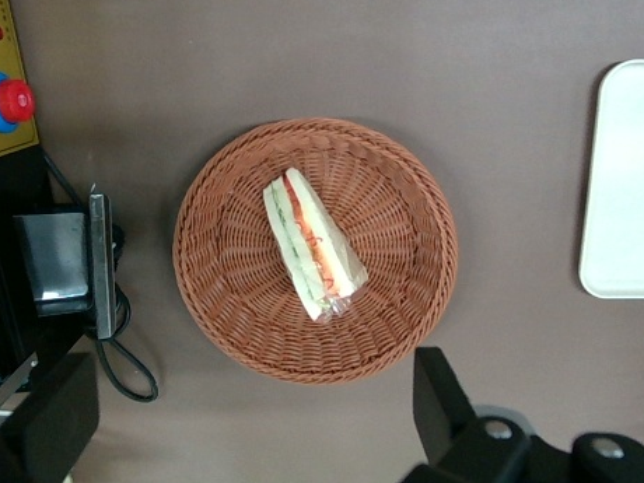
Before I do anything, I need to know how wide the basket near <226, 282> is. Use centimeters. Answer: Somewhere near 29.1 cm.
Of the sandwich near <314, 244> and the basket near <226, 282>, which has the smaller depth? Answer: The sandwich, I think.
